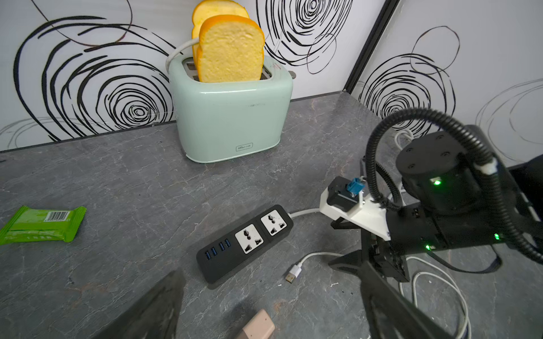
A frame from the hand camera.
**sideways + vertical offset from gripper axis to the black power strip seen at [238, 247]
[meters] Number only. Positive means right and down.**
(-0.047, 0.136)

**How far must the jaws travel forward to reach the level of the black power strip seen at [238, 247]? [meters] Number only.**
0.143

